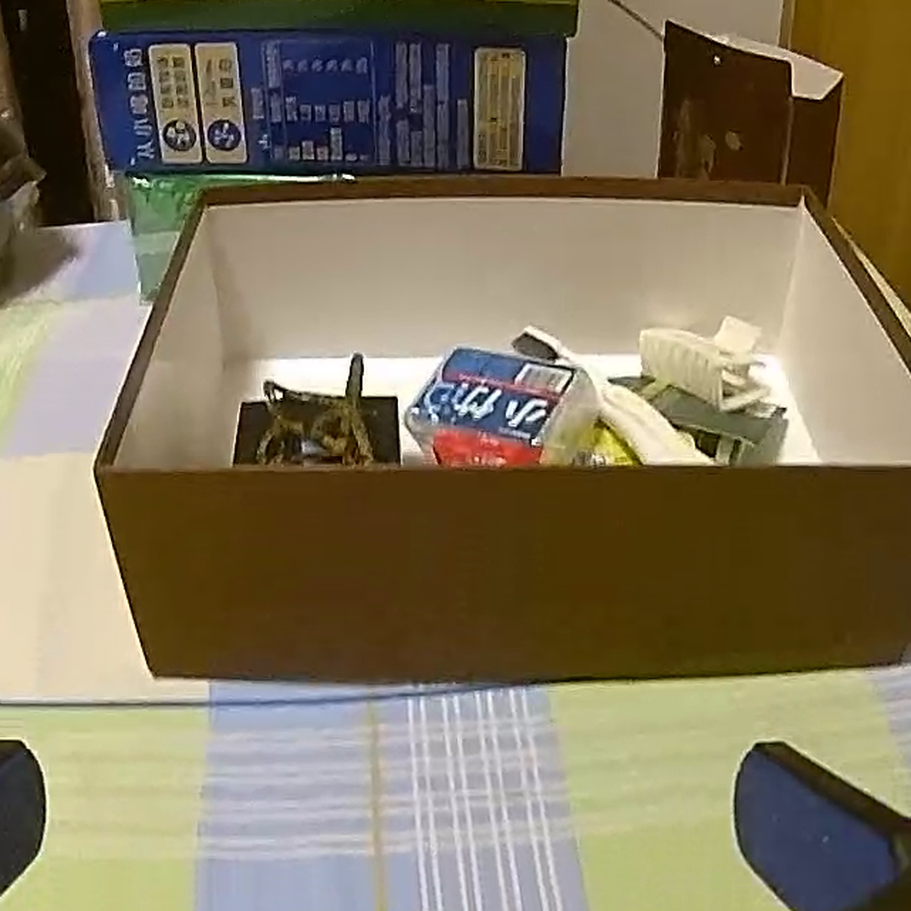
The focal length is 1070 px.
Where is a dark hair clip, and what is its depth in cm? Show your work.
Pixel: (320, 429)
Edge pixels: (240, 410), (394, 410)
Span in pixels = 394 - 240 = 154 px
Real span ≈ 7.7 cm
Distance from the camera = focal length × real span / span in pixels = 1070 × 7.7 / 154 = 53.5 cm
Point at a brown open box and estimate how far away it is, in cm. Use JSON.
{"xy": [540, 557], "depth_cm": 40.5}
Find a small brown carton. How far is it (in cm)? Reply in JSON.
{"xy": [746, 110], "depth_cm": 61.2}
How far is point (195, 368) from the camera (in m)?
0.551
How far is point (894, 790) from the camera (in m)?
0.402
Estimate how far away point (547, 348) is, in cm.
57.1
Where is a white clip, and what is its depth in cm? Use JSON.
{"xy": [704, 358], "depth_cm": 56.0}
